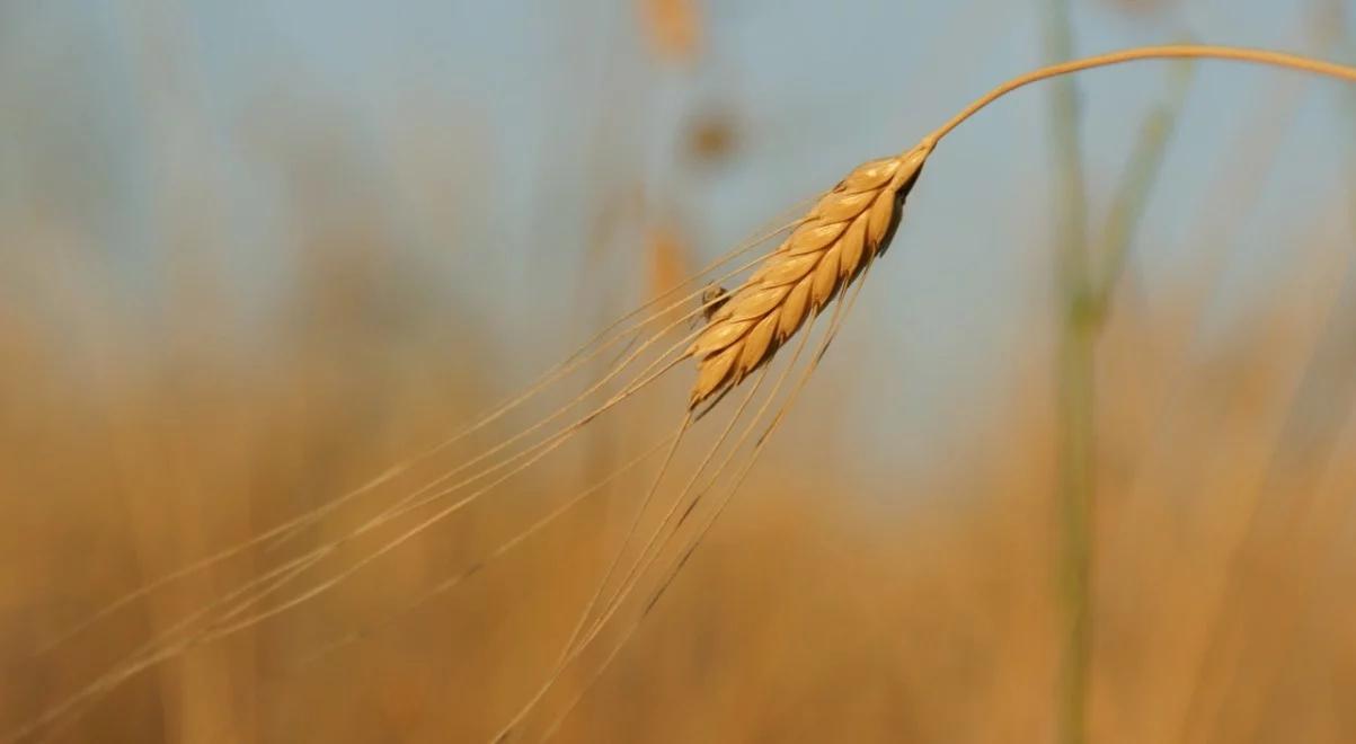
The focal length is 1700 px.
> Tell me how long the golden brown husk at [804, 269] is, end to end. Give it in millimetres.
53 millimetres
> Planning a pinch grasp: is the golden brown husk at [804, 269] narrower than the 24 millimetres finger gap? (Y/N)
Y
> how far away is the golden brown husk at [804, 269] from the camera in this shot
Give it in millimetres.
259 millimetres
